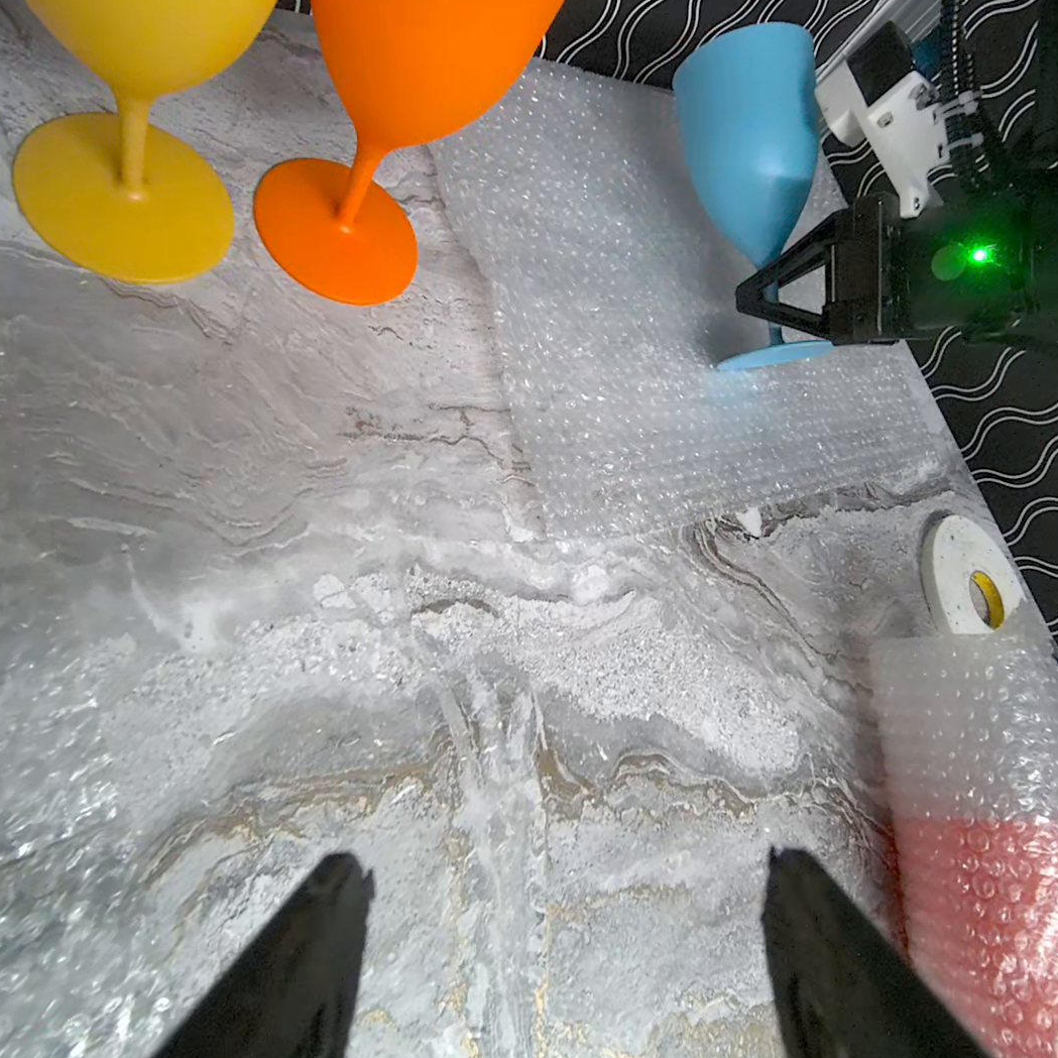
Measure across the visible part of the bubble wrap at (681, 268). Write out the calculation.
True span ≈ 30.6 cm
Opposite edges: (624, 84), (755, 504)
Span in the image = √((755 - 624)² + (504 - 84)²) = 440 px
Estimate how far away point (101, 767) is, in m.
0.209
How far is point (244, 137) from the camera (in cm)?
31.1
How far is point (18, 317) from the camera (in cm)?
23.7
